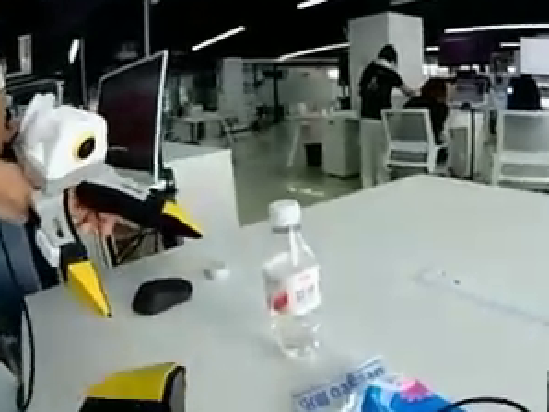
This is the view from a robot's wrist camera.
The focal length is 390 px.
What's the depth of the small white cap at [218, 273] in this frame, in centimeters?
Approximately 64.4 centimeters.
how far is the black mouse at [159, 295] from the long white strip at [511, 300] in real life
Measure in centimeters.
Approximately 50.5 centimeters.
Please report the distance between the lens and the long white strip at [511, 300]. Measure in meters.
Approximately 0.444 meters.
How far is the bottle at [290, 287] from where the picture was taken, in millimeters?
Approximately 385 millimeters.
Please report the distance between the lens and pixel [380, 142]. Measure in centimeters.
Approximately 336.7 centimeters.
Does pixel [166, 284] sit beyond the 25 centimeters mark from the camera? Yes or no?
Yes.
